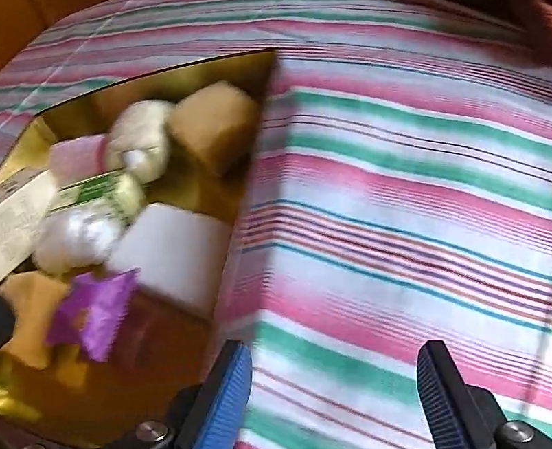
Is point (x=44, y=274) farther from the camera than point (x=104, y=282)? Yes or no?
Yes

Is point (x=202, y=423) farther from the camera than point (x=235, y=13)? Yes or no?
No

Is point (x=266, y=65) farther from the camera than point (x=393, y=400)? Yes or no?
Yes

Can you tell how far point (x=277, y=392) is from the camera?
205 mm

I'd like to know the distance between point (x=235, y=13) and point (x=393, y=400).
464 mm

